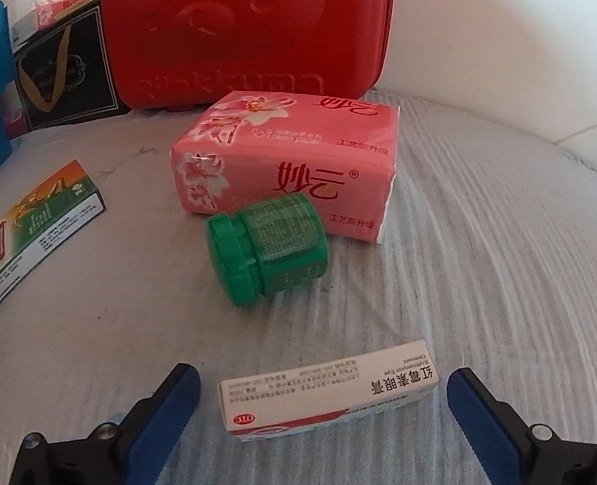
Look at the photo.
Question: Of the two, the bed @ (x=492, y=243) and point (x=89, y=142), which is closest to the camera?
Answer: bed @ (x=492, y=243)

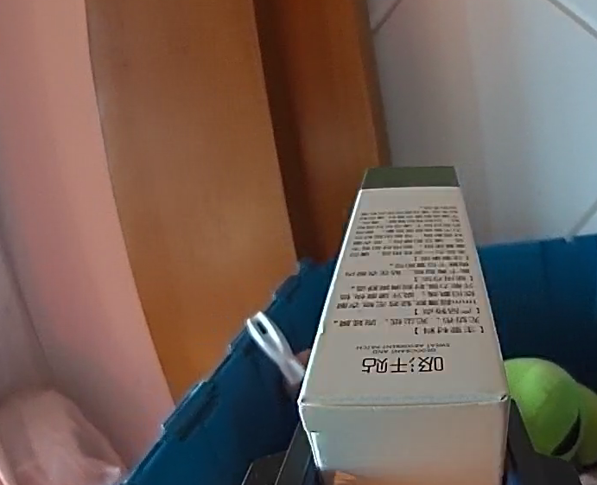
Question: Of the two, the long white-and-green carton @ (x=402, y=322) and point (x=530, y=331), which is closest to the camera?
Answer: long white-and-green carton @ (x=402, y=322)

